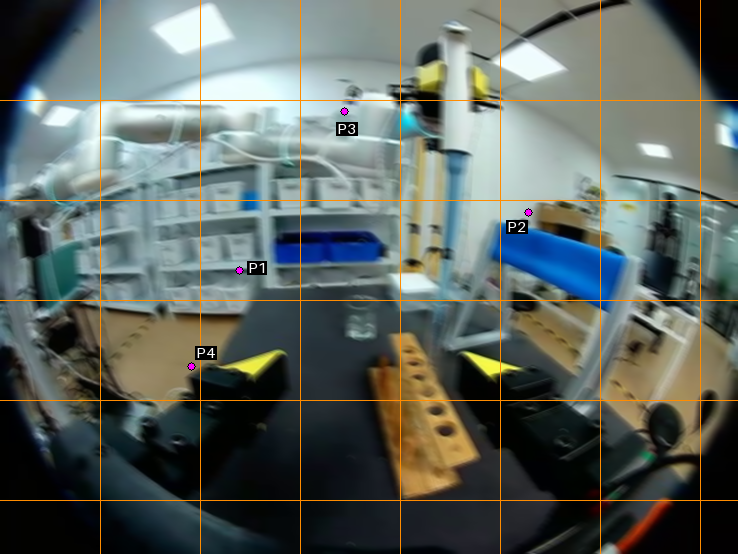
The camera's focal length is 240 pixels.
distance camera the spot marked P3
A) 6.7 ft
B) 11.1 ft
A
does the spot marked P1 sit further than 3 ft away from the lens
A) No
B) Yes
B
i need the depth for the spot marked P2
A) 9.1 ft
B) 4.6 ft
A
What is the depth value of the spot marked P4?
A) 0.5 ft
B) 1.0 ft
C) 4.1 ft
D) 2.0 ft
C
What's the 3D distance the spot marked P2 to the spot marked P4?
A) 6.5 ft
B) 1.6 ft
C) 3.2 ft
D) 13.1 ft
D
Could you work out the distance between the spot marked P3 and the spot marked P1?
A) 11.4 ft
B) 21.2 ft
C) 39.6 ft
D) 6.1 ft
D
